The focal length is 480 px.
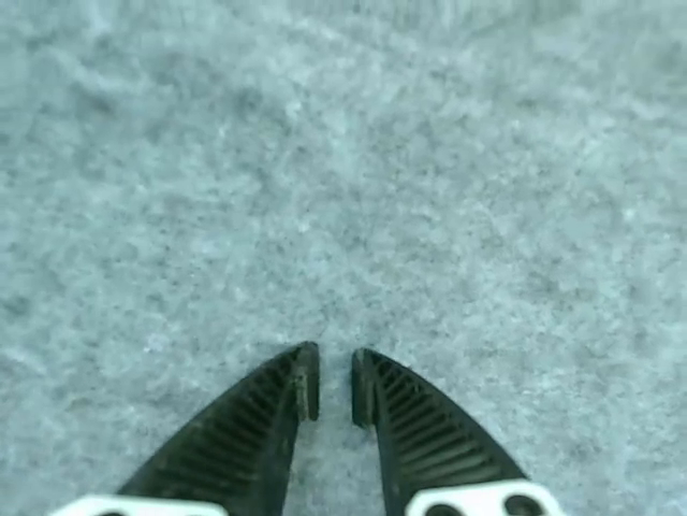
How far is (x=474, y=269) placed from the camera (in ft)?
0.37

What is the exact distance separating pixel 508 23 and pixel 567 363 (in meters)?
0.08

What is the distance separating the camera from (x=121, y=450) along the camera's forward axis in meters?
0.12

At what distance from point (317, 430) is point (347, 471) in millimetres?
14

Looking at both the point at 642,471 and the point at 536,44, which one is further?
the point at 642,471

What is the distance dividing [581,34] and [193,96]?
0.276ft

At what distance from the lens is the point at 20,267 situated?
0.11 meters

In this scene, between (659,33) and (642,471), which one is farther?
(642,471)

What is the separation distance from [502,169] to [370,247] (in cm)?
3.5

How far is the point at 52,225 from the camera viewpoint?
11.1 cm

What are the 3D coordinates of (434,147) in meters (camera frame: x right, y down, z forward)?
(0.017, -0.025, 0.108)

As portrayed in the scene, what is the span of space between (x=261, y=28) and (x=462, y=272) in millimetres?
69

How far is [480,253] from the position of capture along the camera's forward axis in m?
0.11

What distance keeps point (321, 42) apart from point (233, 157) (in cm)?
3.1

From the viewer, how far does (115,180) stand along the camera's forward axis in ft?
0.36

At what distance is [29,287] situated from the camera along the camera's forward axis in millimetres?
114

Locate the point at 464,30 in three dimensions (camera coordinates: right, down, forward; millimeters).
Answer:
(23, -48, 103)

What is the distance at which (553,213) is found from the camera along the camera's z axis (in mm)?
112

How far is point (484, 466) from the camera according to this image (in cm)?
8.5

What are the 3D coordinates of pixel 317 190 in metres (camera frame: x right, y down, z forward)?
(-0.009, -0.016, 0.110)
